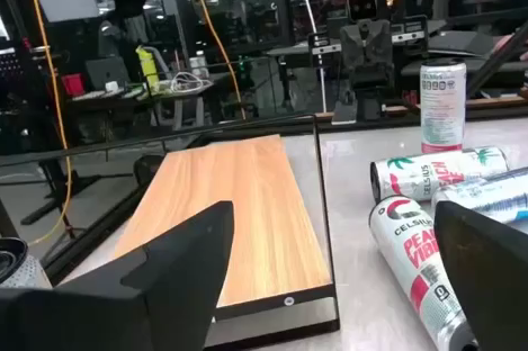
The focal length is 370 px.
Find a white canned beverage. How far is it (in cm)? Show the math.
Position in the image: (444, 71)
Edge pixels: (421, 105), (465, 105)
Size in pixels = 465 - 421 = 44 px
Physical size ≈ 5.6 cm
Depth = focal length · physical size / size in pixels = 370 · 5.6 / 44 = 47.1 cm
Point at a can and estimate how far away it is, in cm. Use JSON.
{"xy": [401, 223], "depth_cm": 32.2}
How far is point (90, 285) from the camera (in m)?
0.06
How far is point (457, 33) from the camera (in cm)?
133.2
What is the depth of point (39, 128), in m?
2.25
